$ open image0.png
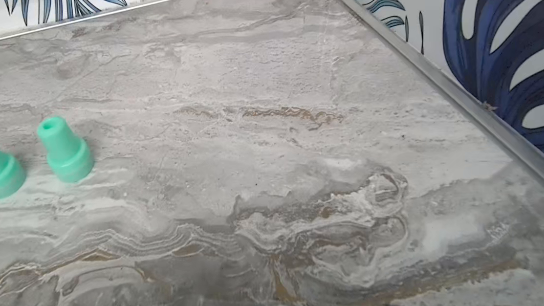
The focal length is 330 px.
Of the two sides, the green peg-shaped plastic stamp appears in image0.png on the left.
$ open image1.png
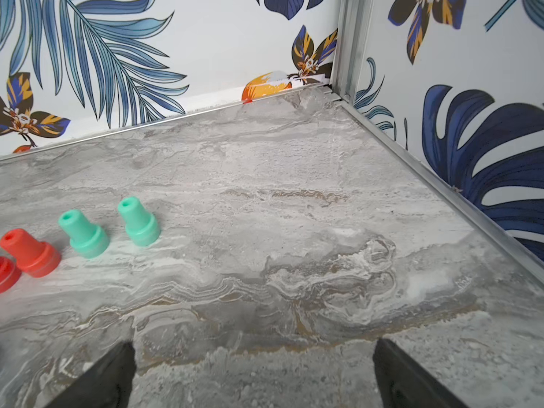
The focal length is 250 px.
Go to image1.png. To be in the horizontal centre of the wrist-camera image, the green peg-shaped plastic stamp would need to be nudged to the right.
